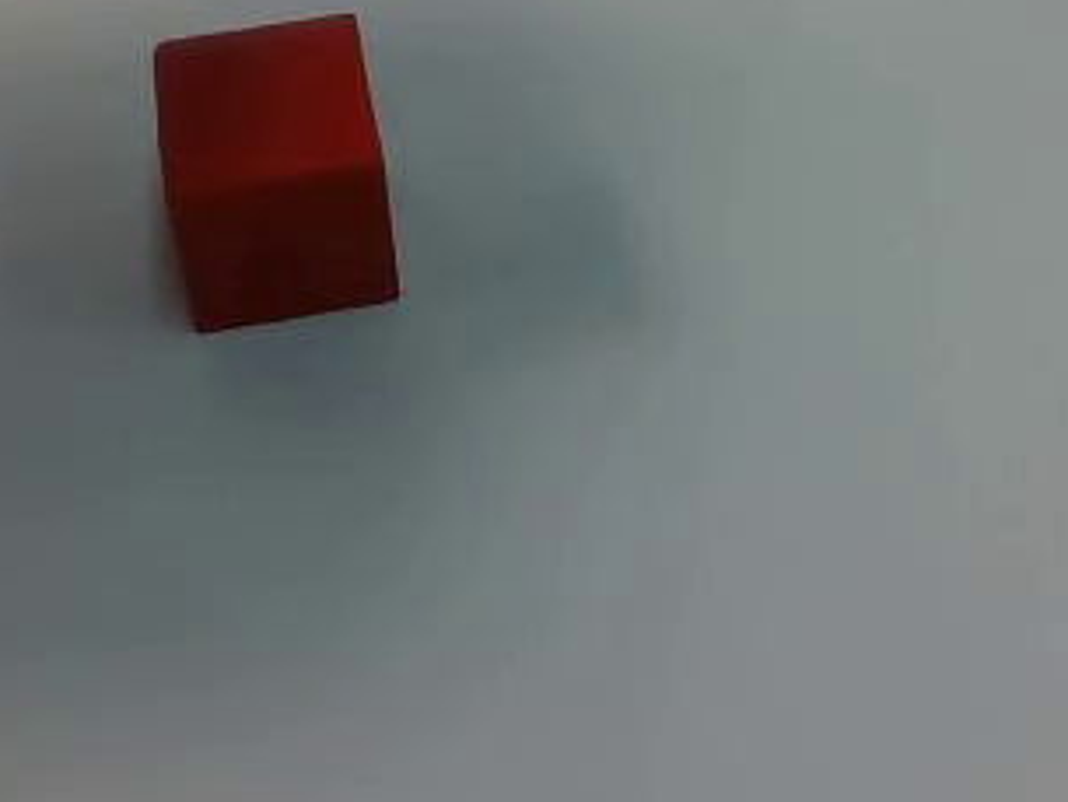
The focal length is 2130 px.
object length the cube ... 7 centimetres.
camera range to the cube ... 46 centimetres.
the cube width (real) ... 5 centimetres.
